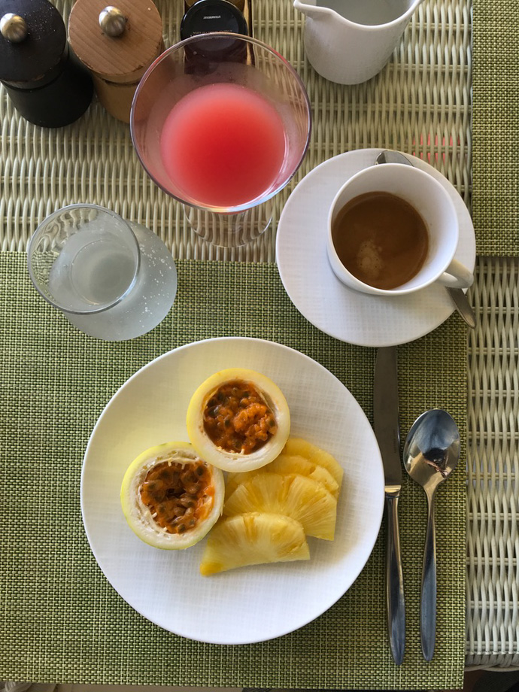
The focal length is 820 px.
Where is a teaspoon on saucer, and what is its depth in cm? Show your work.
Position in the image: (452, 292)
Edges: (389, 150), (473, 327)
Size in pixels = sqrt((473 - 389)**2 + (327 - 150)**2) = 196 px
True size ~ 13.4 cm
Depth = focal length * true size / size in pixels = 820 * 13.4 / 196 = 56.1 cm
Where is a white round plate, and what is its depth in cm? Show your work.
Position in the image: (178, 570)
Edges: (223, 642), (237, 338)
Size in pixels = sqrt((237 - 223)**2 + (642 - 338)**2) = 304 px
True size ~ 20.4 cm
Depth = focal length * true size / size in pixels = 820 * 20.4 / 304 = 55.0 cm
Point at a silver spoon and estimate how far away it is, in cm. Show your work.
Position in the image: (428, 474)
Edges: (426, 659), (432, 408)
Size in pixels = sqrt((432 - 426)**2 + (659 - 408)**2) = 251 px
True size ~ 17.5 cm
Depth = focal length * true size / size in pixels = 820 * 17.5 / 251 = 57.2 cm
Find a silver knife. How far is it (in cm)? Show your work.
Position in the image: (391, 490)
Edges: (384, 348), (398, 664)
Size in pixels = sqrt((398 - 384)**2 + (664 - 348)**2) = 316 px
True size ~ 22.1 cm
Depth = focal length * true size / size in pixels = 820 * 22.1 / 316 = 57.3 cm
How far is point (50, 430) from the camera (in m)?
0.581
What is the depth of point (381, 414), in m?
0.578
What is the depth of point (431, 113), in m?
0.605
